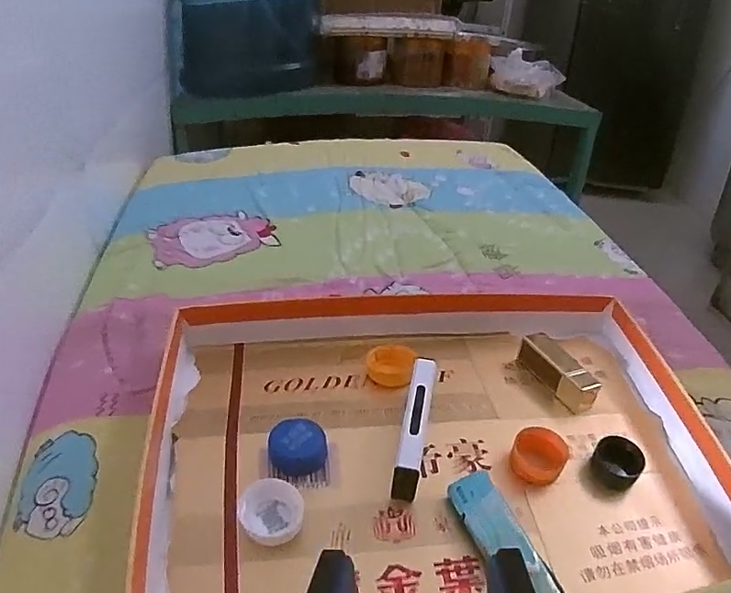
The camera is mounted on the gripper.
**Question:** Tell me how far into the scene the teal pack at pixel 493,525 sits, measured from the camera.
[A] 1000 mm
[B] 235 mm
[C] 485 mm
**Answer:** B

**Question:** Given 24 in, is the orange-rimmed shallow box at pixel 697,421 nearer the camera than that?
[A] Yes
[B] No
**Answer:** A

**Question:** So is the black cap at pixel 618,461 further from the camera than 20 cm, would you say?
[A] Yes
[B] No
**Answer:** A

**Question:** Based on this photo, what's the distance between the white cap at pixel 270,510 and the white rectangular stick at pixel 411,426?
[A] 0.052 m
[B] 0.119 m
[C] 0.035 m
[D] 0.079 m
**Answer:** D

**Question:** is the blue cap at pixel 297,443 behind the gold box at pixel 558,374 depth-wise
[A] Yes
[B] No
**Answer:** B

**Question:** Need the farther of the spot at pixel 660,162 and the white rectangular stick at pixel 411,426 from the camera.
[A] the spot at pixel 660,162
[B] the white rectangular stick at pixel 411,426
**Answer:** A

